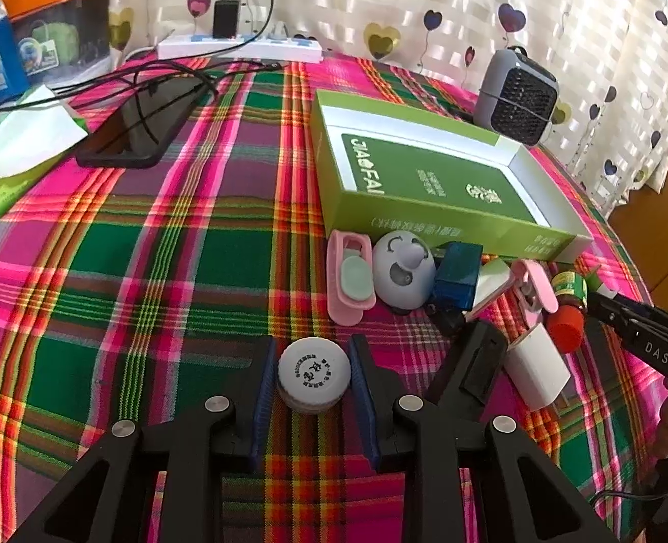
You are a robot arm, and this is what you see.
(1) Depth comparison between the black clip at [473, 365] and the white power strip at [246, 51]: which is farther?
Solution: white power strip
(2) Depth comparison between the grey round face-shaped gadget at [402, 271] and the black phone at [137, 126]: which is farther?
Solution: black phone
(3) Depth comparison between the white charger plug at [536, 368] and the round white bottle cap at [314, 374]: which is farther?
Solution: white charger plug
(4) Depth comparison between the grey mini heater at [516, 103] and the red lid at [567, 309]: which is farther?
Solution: grey mini heater
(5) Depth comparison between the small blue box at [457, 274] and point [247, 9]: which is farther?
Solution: point [247, 9]
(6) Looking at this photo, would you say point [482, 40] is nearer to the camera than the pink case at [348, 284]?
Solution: no
